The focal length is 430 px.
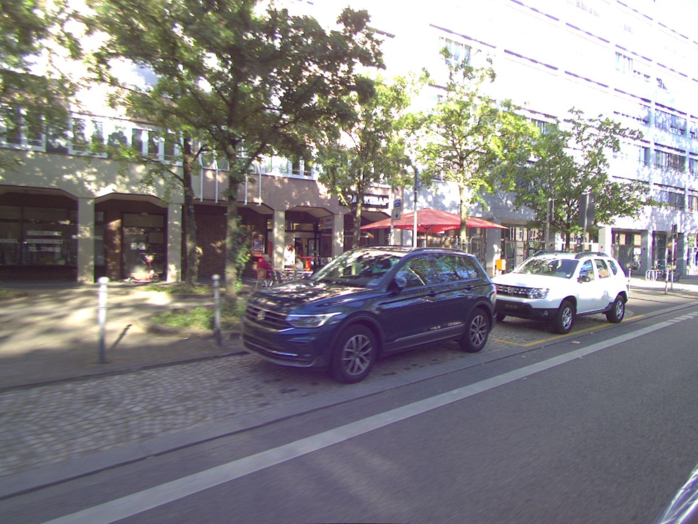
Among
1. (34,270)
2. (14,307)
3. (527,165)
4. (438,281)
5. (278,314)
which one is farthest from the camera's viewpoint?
(527,165)

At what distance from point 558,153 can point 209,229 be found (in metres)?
18.1

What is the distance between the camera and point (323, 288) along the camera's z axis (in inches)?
213

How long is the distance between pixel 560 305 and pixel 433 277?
3.84 meters

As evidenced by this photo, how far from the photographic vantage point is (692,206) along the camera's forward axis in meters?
38.3

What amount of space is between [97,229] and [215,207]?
203 inches

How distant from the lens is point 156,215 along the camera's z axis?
82.2 ft

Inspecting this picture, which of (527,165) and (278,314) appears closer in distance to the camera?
(278,314)

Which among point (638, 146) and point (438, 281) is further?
point (638, 146)

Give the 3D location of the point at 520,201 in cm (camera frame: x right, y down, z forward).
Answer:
(960, -328, 2400)

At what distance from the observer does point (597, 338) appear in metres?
8.17

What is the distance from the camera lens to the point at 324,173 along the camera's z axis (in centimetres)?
1802

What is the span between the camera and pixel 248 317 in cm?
562

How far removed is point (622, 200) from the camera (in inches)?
860

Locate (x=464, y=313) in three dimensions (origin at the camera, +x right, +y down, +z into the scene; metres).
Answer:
(1.76, 0.75, 6.57)

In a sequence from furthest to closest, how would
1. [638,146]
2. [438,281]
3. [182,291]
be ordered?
[638,146] → [182,291] → [438,281]

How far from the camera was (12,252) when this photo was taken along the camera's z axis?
18.5 m

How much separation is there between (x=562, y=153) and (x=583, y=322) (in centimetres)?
1648

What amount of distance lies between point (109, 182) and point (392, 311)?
15.7m

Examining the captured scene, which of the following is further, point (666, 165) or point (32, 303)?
point (666, 165)

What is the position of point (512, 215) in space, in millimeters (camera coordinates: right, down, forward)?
(10512, -2821, 27477)

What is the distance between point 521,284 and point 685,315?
6115 millimetres

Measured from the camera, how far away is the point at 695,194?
38.7 metres
